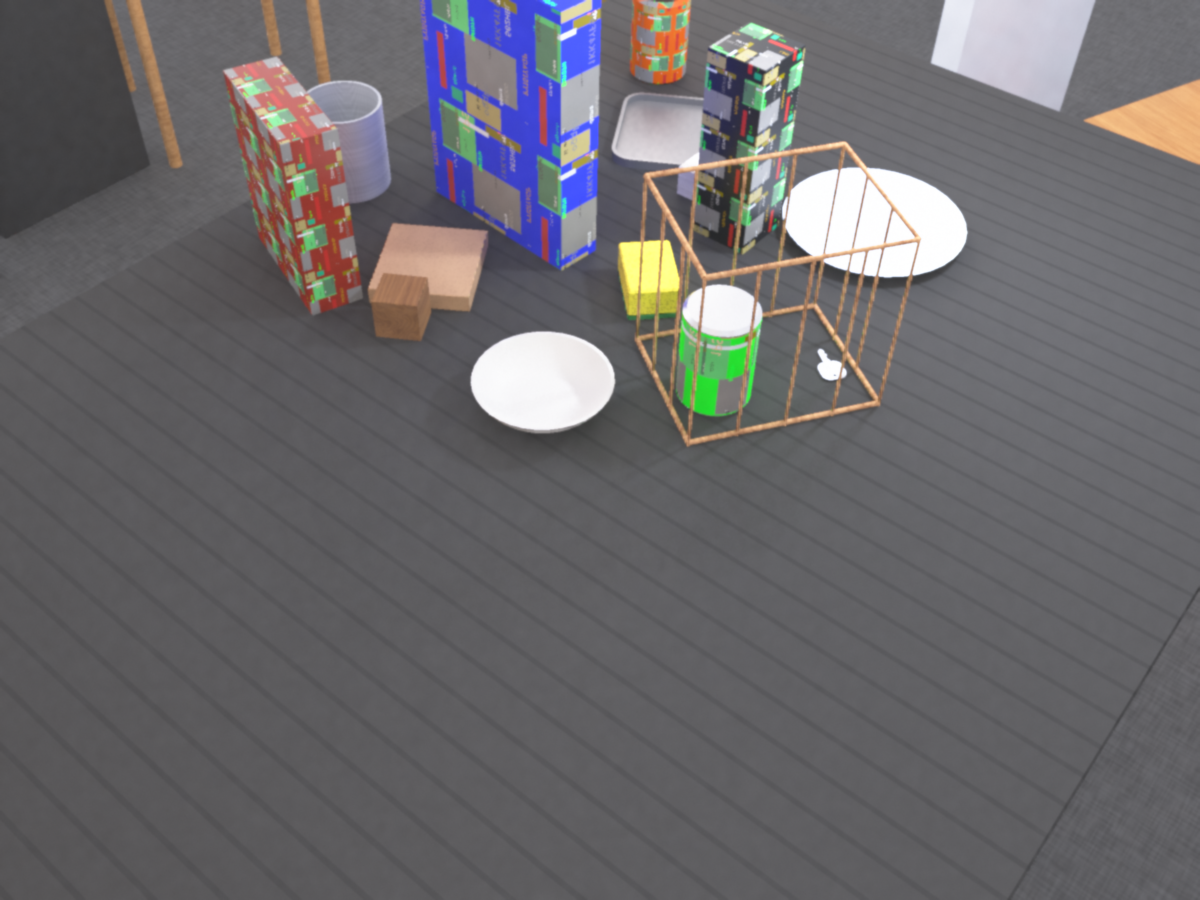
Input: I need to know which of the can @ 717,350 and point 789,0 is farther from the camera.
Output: Point 789,0.
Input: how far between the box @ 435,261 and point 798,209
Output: Around 0.42m.
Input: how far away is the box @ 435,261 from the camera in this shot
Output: Around 1.35m.
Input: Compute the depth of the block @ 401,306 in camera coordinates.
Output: Around 1.25m.
